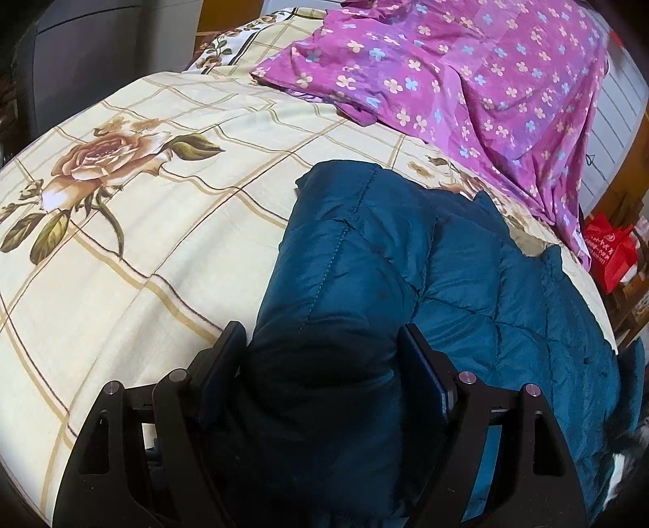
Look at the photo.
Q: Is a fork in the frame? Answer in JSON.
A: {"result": false}
Q: Checking: how far is the spot at (349, 432) from my camera right now (inches)? Answer in JSON.
A: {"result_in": 3.0}
Q: Where in the image can you see the smooth cream sheet? Answer in JSON.
A: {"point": [170, 227]}
Q: Depth reading at the spot at (473, 355) (inches)? Answer in JSON.
A: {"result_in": 4.2}
